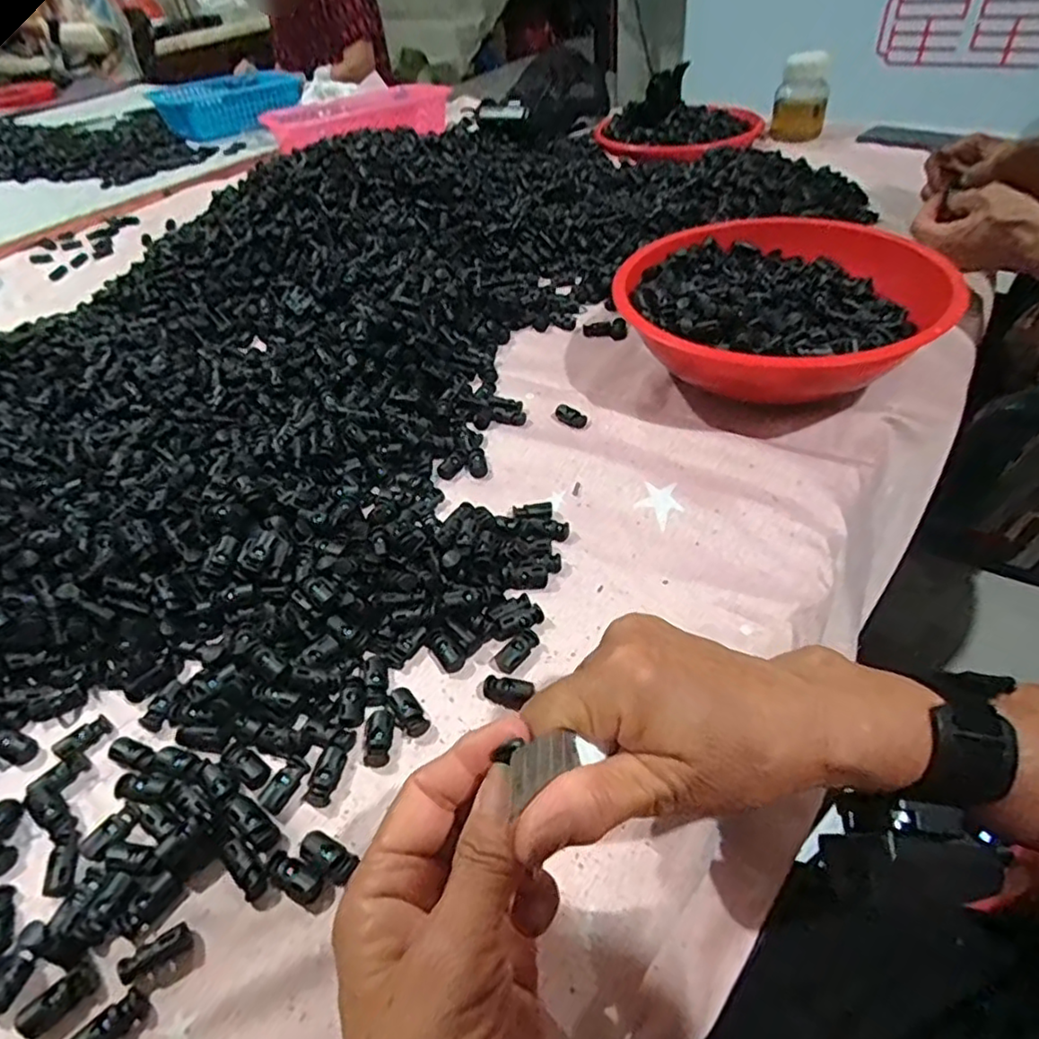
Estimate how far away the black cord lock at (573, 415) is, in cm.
52.7
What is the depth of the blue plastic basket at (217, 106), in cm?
130.8
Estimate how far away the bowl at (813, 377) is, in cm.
53.1
